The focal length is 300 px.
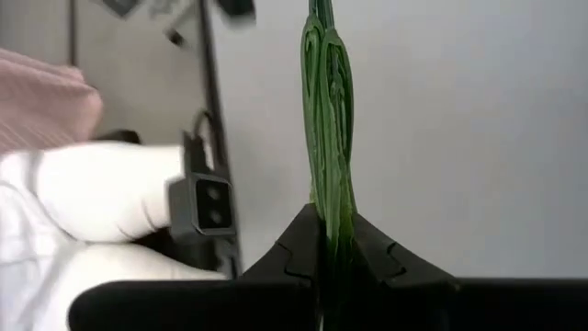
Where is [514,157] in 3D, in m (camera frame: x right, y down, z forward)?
(0.133, -0.006, 0.180)

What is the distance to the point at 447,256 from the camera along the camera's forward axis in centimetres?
18.6

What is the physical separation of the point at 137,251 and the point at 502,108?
0.593 meters

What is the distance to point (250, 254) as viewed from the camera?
0.235 m

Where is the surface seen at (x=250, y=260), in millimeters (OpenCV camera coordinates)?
(-37, 73, 234)

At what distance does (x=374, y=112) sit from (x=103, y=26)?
7.203ft

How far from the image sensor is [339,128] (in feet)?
0.300

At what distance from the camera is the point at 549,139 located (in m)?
0.174

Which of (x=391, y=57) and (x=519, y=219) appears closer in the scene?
(x=519, y=219)

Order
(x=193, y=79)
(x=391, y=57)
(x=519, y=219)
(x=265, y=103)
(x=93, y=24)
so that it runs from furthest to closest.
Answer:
(x=93, y=24)
(x=193, y=79)
(x=265, y=103)
(x=391, y=57)
(x=519, y=219)

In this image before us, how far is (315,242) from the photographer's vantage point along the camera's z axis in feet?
0.239

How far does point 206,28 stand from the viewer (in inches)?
11.57

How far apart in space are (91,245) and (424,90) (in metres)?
0.614

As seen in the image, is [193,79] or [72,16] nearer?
[193,79]

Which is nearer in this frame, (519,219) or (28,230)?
(519,219)

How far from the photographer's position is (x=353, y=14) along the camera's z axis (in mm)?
235

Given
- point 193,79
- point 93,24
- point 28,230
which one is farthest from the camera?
point 93,24

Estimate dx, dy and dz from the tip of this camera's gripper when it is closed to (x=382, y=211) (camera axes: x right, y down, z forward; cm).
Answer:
(4.8, 1.2, 9.7)

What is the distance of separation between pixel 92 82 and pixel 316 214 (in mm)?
2178

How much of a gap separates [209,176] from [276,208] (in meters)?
0.058

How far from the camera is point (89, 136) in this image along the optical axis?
5.715 ft

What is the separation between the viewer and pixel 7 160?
21.23 inches

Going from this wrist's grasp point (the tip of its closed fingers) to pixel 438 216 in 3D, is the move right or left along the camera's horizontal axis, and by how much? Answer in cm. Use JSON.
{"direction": "right", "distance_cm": 8.1}

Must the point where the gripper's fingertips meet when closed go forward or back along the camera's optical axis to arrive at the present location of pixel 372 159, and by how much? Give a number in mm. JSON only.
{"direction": "forward", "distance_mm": 104}

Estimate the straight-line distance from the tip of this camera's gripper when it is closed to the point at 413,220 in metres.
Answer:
0.111

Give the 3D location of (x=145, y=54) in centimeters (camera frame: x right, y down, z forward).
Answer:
(-83.4, -62.0, 161.5)

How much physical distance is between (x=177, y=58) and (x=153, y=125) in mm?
363
